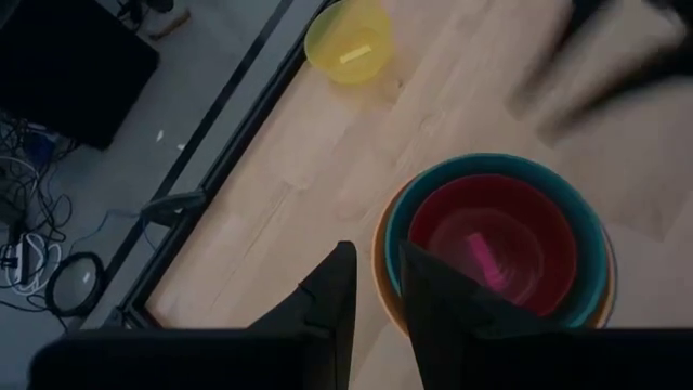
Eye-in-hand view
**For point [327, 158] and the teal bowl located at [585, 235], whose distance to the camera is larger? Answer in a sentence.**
Between point [327, 158] and the teal bowl located at [585, 235], the more distant from the lens is point [327, 158].

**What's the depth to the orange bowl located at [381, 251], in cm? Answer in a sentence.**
In camera coordinates, the orange bowl located at [381, 251] has a depth of 27.9 cm.

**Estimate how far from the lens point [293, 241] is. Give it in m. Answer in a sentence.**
Relative to the camera, point [293, 241] sits at a depth of 0.440 m.

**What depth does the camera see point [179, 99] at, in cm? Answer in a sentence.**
Measured from the camera, point [179, 99] is 176.2 cm away.

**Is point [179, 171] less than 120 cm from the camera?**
No

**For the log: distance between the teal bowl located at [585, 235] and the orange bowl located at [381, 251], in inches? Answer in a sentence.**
The Euclidean distance from the teal bowl located at [585, 235] to the orange bowl located at [381, 251] measures 5.8 in.

